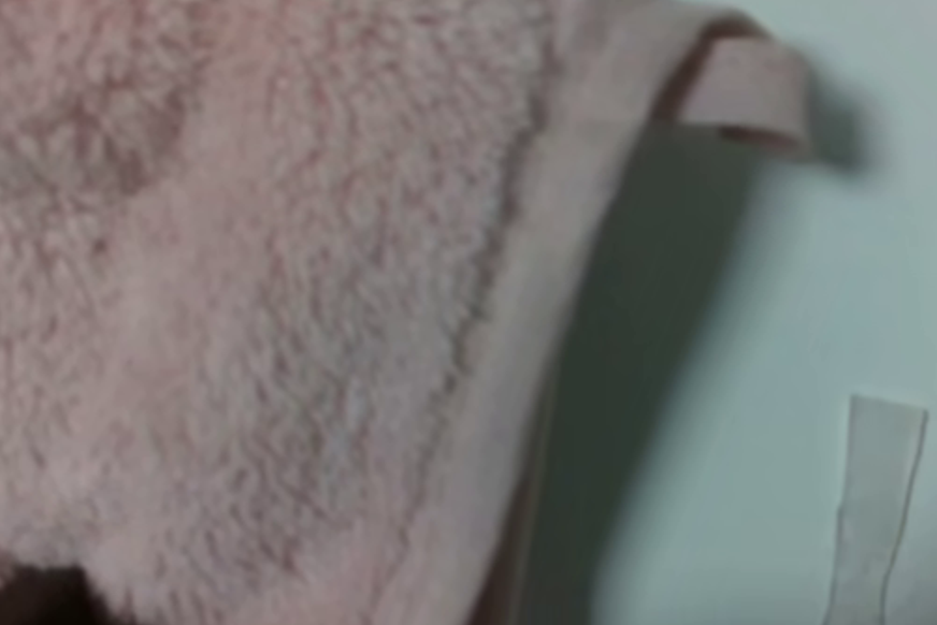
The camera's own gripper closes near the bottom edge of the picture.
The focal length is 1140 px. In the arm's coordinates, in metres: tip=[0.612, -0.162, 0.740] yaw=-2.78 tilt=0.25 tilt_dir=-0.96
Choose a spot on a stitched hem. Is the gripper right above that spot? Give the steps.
Stitched hem: pixel (522, 315)
Going straight down, the gripper lands at: (529, 621)
Error right in the picture ≈ -0.001 m
Error up in the picture ≈ 0.036 m
Picture right, in the arm's axes = (cos(yaw), sin(yaw)) = (cos(-2.78), sin(-2.78)) = (-0.935, -0.354)
Picture up, in the arm's axes = (-sin(yaw), cos(yaw)) = (0.354, -0.935)
Move = error right × picture right + error up × picture up = -0.001 × (-0.935, -0.354) + 0.036 × (0.354, -0.935) = (0.014, -0.033) m
New position = tip + move = (0.612, -0.162) + (0.014, -0.033) = (0.626, -0.195) m
Length of the move = √(0.014² + (-0.033)²) = 0.036 m
Lined up (within 0.02 m)? 0.036 ≥ 0.02, so no
